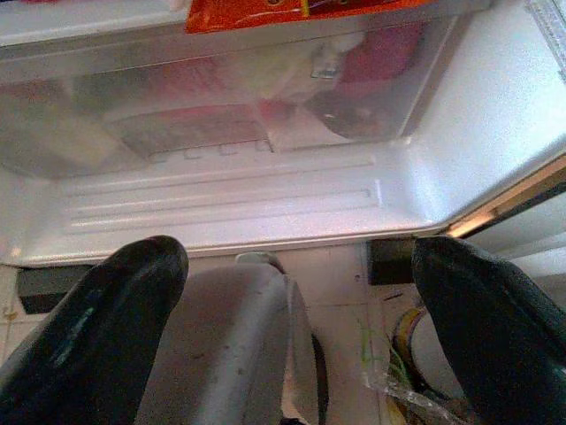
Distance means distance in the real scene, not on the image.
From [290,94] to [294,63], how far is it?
0.06m

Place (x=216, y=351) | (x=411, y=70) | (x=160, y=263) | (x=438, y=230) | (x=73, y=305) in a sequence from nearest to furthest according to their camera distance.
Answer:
1. (x=73, y=305)
2. (x=160, y=263)
3. (x=216, y=351)
4. (x=411, y=70)
5. (x=438, y=230)

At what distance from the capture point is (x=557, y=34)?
221 millimetres

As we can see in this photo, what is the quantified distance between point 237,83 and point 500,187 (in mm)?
267

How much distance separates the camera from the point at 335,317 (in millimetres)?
543

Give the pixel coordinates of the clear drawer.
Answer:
(222, 115)

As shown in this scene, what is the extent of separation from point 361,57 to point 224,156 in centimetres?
25.5

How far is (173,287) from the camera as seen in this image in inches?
3.78

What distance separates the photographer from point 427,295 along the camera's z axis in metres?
0.10

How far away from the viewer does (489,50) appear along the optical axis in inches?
11.46

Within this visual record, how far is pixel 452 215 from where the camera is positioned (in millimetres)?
418

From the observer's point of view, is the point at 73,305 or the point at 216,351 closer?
the point at 73,305

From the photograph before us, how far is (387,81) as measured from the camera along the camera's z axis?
364 mm

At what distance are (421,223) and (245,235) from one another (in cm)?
23.0

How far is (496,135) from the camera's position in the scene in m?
0.32

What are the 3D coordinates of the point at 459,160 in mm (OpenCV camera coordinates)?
(197, -52, 393)

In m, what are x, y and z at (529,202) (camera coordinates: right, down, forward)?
(0.204, -0.005, 0.292)

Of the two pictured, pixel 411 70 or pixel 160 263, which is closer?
pixel 160 263
